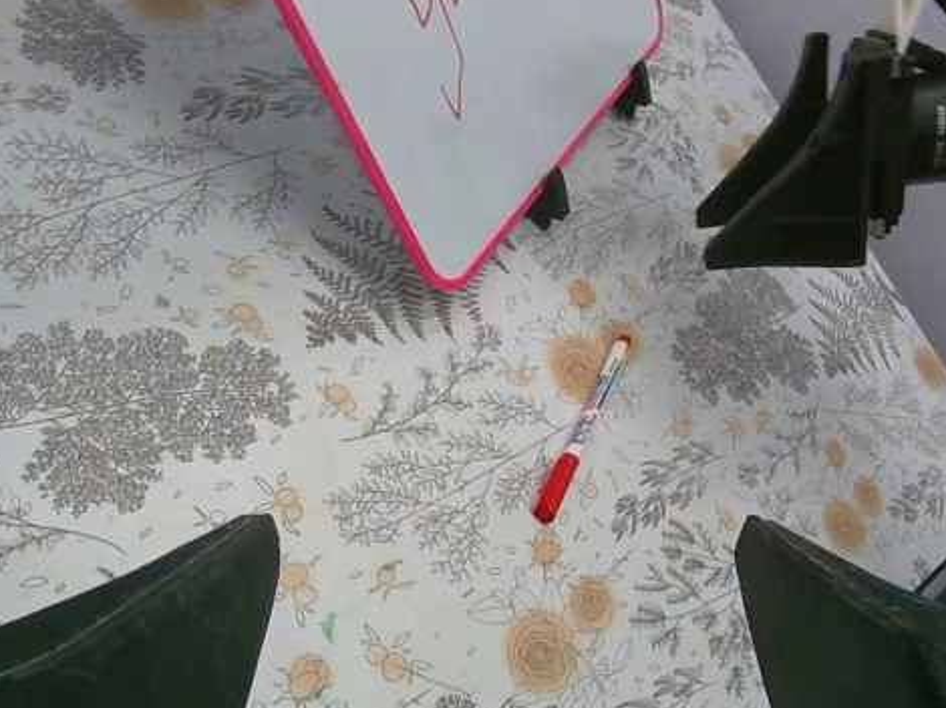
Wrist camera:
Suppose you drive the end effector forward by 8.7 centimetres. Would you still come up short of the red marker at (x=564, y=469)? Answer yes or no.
Yes.

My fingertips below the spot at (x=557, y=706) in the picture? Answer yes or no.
No.

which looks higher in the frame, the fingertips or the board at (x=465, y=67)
The board at (x=465, y=67).

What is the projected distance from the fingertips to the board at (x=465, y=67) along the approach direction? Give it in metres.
Approx. 0.338 metres.

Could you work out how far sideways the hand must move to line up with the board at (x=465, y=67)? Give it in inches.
Left by 1.1 inches.

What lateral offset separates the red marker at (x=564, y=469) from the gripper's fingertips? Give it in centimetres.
Right by 2.7 centimetres.

